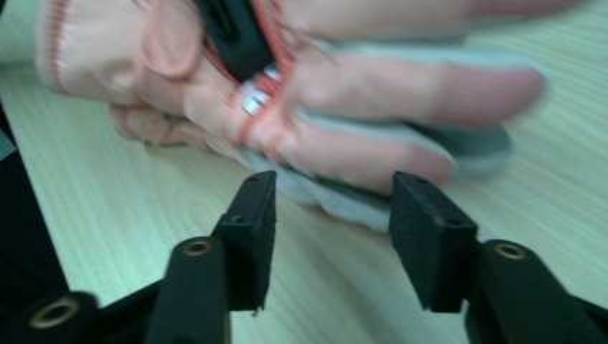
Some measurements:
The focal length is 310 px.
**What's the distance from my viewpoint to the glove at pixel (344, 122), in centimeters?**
roughly 12.5 centimeters

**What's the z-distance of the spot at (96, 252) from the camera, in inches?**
roughly 6.4 inches

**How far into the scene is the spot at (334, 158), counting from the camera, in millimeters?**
roughly 124 millimeters

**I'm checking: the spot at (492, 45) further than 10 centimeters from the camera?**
yep

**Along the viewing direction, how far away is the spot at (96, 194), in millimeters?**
roughly 184 millimeters

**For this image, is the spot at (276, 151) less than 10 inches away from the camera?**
yep

